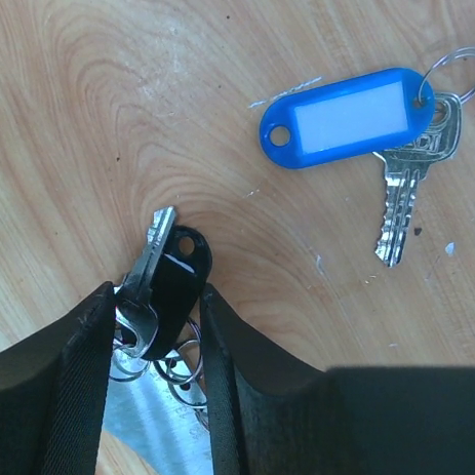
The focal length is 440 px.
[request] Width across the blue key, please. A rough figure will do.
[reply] 0.02 meters
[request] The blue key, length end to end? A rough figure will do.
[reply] 0.05 meters
